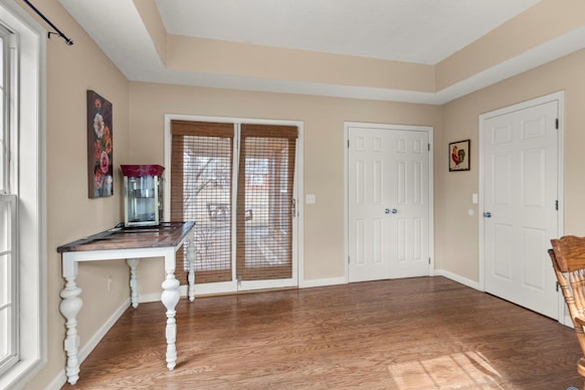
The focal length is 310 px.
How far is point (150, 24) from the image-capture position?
7.75 feet

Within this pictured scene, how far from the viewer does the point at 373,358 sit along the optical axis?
221cm

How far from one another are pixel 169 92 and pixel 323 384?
10.3 feet

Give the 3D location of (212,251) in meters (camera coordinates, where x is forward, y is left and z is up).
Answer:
(3.54, 0.90, -0.64)

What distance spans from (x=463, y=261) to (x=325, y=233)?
1787 mm

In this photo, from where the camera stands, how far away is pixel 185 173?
11.4 ft

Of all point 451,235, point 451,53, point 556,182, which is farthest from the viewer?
point 451,235

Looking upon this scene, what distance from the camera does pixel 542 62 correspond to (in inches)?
109

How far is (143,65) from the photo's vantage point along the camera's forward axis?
116 inches

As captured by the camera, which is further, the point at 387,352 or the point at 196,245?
the point at 196,245

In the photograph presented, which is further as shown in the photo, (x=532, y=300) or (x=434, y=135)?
(x=434, y=135)

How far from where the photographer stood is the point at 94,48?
249 cm

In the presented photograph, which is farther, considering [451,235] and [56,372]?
[451,235]

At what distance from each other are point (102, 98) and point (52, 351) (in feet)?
6.05

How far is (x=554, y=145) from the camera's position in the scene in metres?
2.74

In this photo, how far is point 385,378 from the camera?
1.99m

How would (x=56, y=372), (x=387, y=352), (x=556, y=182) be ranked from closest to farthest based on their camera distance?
(x=56, y=372)
(x=387, y=352)
(x=556, y=182)

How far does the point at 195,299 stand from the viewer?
3.49m

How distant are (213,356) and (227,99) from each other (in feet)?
8.53

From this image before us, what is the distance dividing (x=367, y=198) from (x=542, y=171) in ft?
5.94

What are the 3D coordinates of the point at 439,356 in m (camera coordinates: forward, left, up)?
(2.23, -1.08, -1.18)

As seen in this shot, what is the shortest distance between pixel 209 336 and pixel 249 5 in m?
2.72

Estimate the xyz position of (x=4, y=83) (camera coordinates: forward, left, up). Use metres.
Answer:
(1.64, 1.46, 0.57)
